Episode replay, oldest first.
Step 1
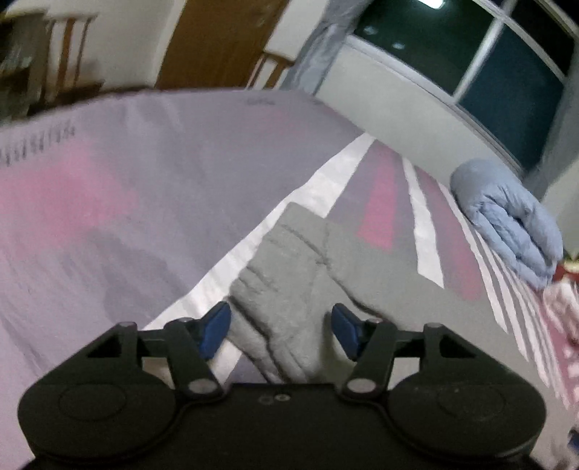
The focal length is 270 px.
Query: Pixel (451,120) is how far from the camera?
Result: roughly 1.34 m
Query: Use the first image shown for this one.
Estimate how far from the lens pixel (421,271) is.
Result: roughly 0.35 m
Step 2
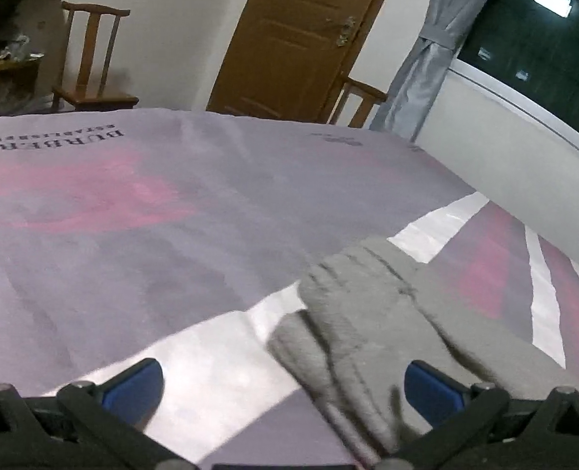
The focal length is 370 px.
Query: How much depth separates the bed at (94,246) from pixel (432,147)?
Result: roughly 1.48 m
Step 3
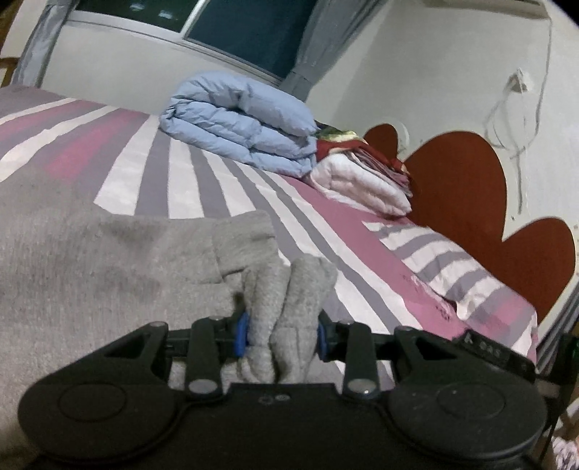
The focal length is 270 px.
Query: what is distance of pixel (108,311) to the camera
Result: roughly 0.14 m
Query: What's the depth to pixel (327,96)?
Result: roughly 1.78 m
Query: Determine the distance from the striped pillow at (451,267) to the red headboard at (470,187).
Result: roughly 0.53 m
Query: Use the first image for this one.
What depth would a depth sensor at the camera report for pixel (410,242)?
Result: roughly 0.40 m
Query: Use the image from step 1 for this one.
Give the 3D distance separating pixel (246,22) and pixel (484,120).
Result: roughly 1.72 m
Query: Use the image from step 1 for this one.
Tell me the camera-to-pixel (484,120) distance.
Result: roughly 1.27 m
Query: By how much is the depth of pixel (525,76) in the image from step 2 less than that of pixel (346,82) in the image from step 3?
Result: 0.33 m
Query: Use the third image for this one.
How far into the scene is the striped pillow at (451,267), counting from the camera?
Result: roughly 0.65 m
